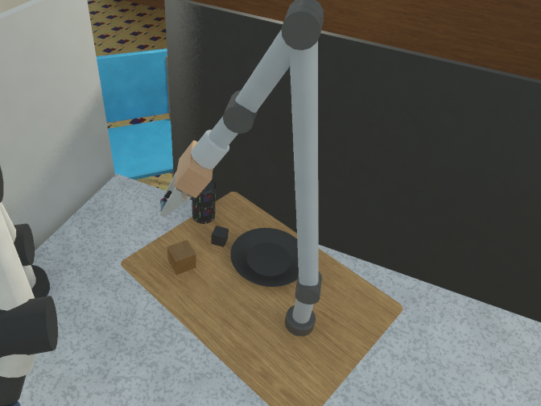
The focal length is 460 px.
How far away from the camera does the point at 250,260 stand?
4.042 ft

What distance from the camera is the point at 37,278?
1.080 metres

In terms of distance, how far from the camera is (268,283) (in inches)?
46.07

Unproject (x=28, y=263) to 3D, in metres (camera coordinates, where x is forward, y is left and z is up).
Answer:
(0.972, 0.520, -0.129)

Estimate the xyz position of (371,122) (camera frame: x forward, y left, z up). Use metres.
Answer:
(1.418, -0.303, 0.241)

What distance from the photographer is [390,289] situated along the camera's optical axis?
121.6 cm

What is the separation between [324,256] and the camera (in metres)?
1.276

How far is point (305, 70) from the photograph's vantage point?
2.184ft

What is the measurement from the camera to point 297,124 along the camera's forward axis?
2.389 ft

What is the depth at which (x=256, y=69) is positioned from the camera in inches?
28.04

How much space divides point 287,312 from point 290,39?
662 mm

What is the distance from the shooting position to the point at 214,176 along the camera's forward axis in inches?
70.77

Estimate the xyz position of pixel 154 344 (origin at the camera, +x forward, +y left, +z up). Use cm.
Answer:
(102.7, 25.9, -31.6)

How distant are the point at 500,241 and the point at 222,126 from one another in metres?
1.108

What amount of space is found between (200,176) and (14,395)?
1.582ft

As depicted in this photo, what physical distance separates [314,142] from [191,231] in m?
0.640
